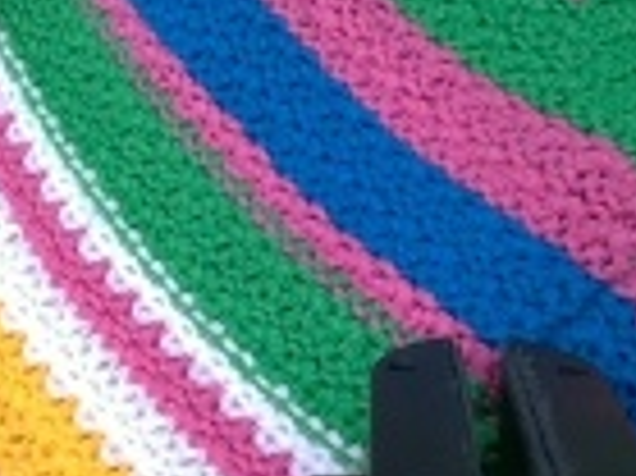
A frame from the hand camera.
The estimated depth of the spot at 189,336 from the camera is 4.1 inches.
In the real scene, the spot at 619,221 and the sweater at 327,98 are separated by 1.5 inches, point to point.
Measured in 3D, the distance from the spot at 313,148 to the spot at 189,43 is 1.1 inches.
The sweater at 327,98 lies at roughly 4.5 inches from the camera.
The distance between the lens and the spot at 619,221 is 3.6 inches.
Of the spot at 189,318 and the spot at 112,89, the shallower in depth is the spot at 189,318.
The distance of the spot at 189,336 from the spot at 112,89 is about 1.6 inches.
